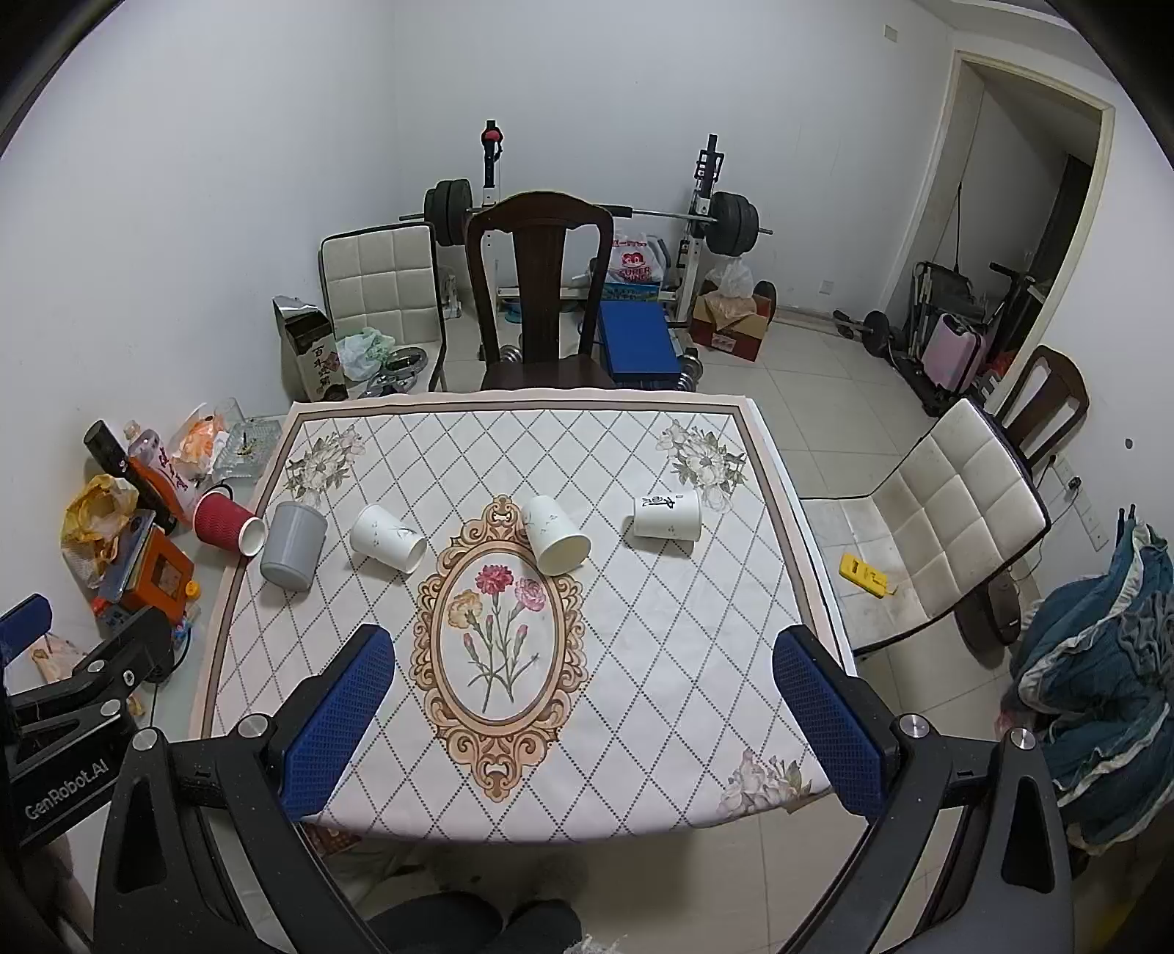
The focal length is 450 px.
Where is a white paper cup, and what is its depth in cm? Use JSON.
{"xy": [560, 544], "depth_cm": 54.5}
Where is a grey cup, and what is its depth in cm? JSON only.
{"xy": [295, 541], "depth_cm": 51.0}
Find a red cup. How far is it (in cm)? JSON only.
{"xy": [221, 521], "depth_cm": 51.7}
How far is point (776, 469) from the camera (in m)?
0.727
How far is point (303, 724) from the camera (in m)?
0.069
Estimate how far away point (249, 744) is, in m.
0.059
